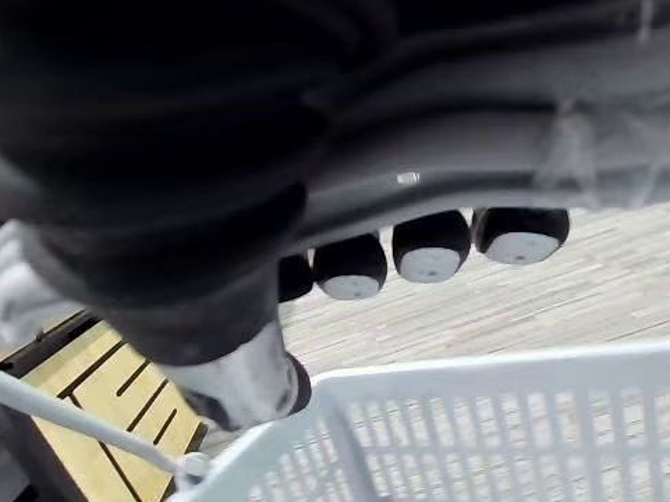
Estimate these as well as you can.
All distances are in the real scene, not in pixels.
<question>Please compute the straight-line distance between pixel <374, 456> and pixel <609, 369>. No need to be exact.</question>
<answer>16 centimetres.</answer>
<question>Is distance camera to pixel <460, 417> smaller than 40 centimetres?</question>
<answer>Yes.</answer>
<question>Camera distance of pixel <609, 369>? No need to be exact.</question>
<answer>22 centimetres.</answer>
<question>Estimate how far from the lens pixel <411, 248> is. No need to be exact.</question>
<answer>11 centimetres.</answer>
<question>Give me the depth of pixel <350, 392>. No need to be exact.</question>
<answer>28 centimetres.</answer>
<question>how far is it pixel <374, 448> to pixel <411, 248>
No need to be exact.</question>
<answer>22 centimetres.</answer>
<question>Please report the distance between the lens and pixel <374, 456>. No need to be exact.</question>
<answer>28 centimetres.</answer>
<question>Let me know the depth of pixel <408, 206>. No need to be exact.</question>
<answer>8 centimetres.</answer>
